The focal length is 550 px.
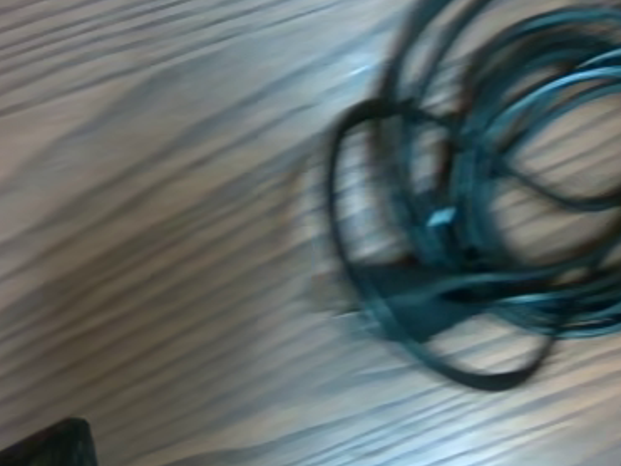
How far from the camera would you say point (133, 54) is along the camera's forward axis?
7.14 inches

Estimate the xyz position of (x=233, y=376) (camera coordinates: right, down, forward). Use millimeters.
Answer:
(-27, 51, 195)

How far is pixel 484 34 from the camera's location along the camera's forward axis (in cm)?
18.6

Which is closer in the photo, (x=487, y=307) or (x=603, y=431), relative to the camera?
(x=487, y=307)

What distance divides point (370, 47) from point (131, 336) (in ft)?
0.417

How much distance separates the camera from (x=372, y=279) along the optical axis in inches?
7.50

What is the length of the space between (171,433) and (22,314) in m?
0.064

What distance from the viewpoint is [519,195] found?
0.193 metres

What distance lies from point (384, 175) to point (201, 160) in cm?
6.2

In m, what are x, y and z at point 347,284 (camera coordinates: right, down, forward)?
(0.013, 0.018, 0.193)

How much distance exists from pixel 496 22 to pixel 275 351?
138 mm

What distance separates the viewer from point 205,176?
187 mm

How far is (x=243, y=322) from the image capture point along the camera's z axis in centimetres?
19.3

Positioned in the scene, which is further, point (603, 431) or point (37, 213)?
point (603, 431)

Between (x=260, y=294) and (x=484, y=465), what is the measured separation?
11.2 cm

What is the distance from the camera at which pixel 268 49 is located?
0.183 m

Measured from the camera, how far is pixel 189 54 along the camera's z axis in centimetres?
18.2

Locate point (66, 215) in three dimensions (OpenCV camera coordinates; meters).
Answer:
(-0.079, -0.005, 0.186)

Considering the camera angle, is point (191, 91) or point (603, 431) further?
point (603, 431)

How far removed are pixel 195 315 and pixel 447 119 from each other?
0.362 feet

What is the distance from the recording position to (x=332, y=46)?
0.184 m
